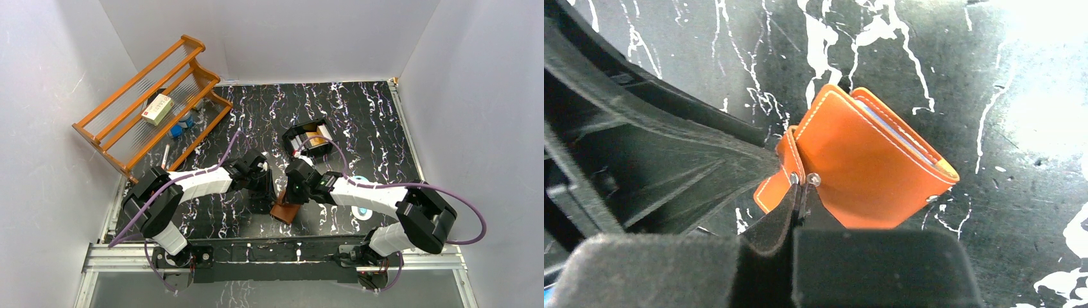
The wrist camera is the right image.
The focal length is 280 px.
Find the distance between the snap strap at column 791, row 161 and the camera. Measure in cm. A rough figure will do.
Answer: About 16 centimeters from the camera.
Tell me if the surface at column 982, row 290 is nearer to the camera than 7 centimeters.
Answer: No
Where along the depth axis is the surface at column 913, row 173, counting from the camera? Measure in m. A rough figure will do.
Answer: That's 0.14 meters.
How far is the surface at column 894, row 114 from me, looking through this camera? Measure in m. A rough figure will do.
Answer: Looks like 0.14 meters.
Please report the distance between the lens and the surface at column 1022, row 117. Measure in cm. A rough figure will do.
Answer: Maybe 12 centimeters.
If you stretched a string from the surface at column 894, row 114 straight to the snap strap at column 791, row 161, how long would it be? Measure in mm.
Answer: The distance is about 62 millimeters.
